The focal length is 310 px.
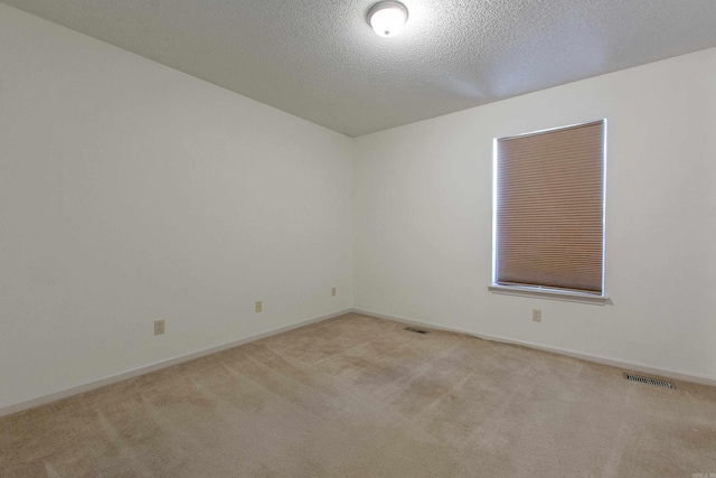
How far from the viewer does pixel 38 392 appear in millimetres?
2043

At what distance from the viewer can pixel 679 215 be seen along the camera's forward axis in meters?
2.43

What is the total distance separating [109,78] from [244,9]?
1266 mm

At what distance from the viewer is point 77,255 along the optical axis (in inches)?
86.7

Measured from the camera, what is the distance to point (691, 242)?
239 cm

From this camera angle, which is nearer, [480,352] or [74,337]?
[74,337]

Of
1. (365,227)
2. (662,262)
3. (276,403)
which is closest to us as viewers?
(276,403)

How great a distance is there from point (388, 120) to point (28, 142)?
3238mm

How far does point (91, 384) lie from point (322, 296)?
2409 millimetres

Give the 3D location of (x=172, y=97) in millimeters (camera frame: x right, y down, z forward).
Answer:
(-1617, -1231, 2684)

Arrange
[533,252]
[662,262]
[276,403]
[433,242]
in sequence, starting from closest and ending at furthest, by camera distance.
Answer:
1. [276,403]
2. [662,262]
3. [533,252]
4. [433,242]

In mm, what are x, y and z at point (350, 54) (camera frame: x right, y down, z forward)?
(-57, -1436, 2391)

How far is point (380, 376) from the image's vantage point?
2.48 meters

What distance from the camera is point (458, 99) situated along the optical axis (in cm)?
320

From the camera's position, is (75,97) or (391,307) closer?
(75,97)

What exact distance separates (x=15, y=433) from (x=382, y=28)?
3.23m

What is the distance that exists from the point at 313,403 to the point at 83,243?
201cm

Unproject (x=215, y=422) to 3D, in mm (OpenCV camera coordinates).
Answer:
(-866, 1114, 1865)

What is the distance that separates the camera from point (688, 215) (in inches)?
94.3

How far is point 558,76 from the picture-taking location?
8.95ft

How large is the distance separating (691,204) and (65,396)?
4.83 meters

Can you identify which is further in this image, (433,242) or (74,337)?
(433,242)

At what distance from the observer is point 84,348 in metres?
2.22
